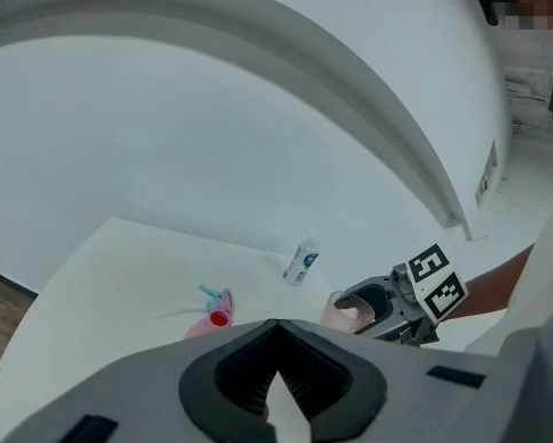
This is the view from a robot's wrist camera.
The depth of point (151, 150) is 45 centimetres.
The distance from point (407, 105) to point (298, 142) is 41 centimetres.
Of point (241, 282) and point (298, 142), the one in front from the camera's view is point (241, 282).
The estimated depth of point (407, 105) from the camera is 45 centimetres.
From where the picture was taken, point (266, 236) is about 68 centimetres away.
A straight line from point (430, 241) to point (236, 283) would be 158 centimetres long.
The distance from point (151, 150) to point (266, 236) is 50 centimetres.
